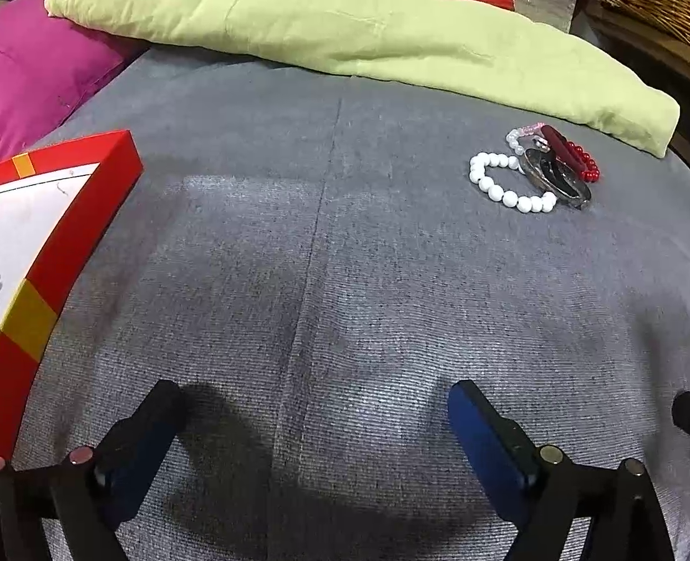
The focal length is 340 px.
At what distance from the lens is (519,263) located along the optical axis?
0.521 feet

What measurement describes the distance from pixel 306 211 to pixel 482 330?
0.104 meters

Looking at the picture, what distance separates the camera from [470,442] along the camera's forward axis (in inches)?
3.51

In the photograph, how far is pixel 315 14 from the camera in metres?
0.267

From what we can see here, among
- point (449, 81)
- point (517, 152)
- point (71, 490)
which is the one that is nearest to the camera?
point (71, 490)

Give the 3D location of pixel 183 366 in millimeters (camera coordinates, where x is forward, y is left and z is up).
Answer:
(114, 60, -32)

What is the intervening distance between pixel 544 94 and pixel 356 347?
385 mm

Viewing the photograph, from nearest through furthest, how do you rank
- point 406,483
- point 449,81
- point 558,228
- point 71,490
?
point 71,490
point 406,483
point 558,228
point 449,81

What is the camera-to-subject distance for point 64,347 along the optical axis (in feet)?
0.360

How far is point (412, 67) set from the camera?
1.022 feet

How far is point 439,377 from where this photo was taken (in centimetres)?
11.9

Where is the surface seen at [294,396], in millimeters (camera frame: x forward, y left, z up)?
(112, 17, -40)

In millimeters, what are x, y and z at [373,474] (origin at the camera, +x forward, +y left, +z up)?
(96, -10, -62)

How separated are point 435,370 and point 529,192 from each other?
0.152 metres

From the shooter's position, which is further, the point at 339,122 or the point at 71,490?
the point at 339,122

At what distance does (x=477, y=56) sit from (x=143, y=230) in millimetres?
375

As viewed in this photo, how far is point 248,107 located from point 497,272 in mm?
233

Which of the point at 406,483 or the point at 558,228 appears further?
the point at 558,228

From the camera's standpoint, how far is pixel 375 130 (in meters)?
0.235

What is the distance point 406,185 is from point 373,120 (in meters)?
0.088

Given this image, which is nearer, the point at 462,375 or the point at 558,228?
the point at 462,375

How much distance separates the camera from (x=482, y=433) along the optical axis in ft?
0.271

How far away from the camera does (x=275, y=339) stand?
0.125 metres
